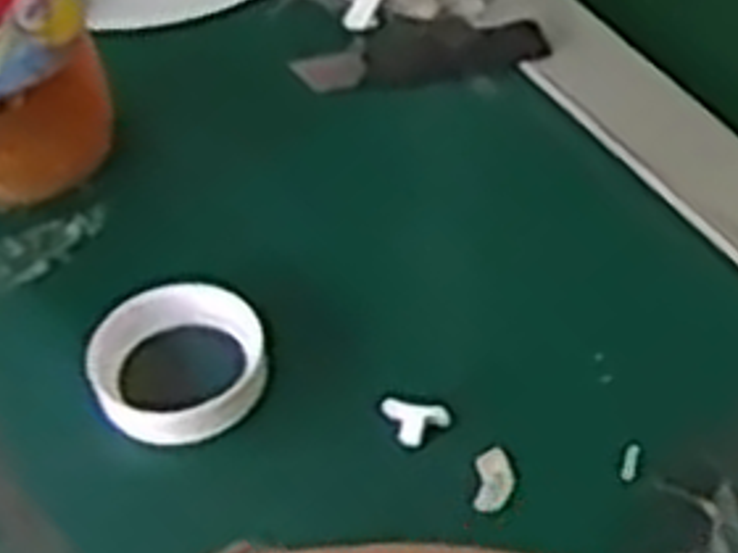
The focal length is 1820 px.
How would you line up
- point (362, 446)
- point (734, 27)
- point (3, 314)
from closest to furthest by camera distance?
point (362, 446), point (3, 314), point (734, 27)

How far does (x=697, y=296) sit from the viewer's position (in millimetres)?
587

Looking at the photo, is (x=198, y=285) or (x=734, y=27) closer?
(x=198, y=285)

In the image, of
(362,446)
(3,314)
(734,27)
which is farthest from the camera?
(734,27)

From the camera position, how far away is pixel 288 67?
705mm

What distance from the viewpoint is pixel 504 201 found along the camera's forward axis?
0.632 meters

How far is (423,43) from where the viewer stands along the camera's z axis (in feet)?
2.283

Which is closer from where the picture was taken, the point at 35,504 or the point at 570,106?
the point at 35,504

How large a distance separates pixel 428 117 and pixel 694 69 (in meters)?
0.188

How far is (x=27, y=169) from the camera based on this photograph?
665mm

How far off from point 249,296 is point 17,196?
107mm

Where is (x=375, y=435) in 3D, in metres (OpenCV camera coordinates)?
(0.002, 0.050, 0.571)

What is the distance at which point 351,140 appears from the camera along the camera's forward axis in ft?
2.181

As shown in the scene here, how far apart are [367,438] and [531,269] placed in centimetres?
8.4

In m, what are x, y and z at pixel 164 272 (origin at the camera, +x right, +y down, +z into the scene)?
(-0.067, -0.001, 0.616)

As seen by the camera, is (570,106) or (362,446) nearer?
(362,446)

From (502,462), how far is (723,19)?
0.318 meters

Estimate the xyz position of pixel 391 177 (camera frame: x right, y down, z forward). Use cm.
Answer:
(0.8, -3.5, 64.6)

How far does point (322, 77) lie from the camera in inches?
27.39

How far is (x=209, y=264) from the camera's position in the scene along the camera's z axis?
2.017 feet

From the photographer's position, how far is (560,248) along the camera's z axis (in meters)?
0.609

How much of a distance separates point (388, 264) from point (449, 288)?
23 millimetres

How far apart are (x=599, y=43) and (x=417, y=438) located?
20.3 centimetres
